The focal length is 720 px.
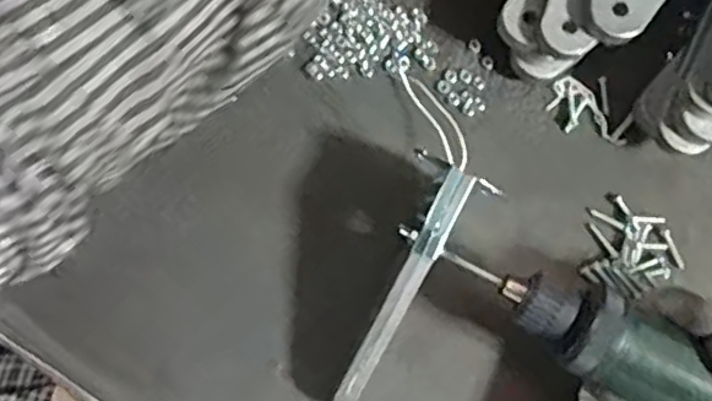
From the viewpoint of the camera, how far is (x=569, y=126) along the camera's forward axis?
0.421 metres

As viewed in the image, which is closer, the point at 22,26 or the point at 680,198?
the point at 22,26

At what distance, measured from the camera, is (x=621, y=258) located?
405 mm

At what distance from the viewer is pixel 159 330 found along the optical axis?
392 millimetres

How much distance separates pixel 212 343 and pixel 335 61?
0.176 meters

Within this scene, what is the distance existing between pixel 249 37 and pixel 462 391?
0.711 feet

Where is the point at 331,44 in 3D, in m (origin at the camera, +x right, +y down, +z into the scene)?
(-0.015, -0.092, 0.421)

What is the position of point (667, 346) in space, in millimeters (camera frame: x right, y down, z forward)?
(135, 64, 323)

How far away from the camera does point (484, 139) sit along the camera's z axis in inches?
16.49

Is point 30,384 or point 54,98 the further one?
point 30,384

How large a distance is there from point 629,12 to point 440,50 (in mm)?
104

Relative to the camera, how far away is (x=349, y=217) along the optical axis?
40.2 cm

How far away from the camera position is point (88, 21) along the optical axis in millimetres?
273

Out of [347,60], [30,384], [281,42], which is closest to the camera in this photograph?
[281,42]

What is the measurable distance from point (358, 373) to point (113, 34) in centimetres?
19.2

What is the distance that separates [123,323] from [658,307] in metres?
0.272

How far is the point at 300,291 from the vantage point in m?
0.397

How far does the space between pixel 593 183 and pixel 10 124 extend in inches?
12.12

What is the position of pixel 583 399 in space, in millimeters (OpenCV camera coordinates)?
(110, 97, 358)

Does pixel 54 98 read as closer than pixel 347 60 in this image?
Yes

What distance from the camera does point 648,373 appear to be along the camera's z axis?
0.316m

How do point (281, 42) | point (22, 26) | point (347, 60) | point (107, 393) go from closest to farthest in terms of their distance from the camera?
point (22, 26)
point (281, 42)
point (107, 393)
point (347, 60)

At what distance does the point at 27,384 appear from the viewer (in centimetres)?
50.4
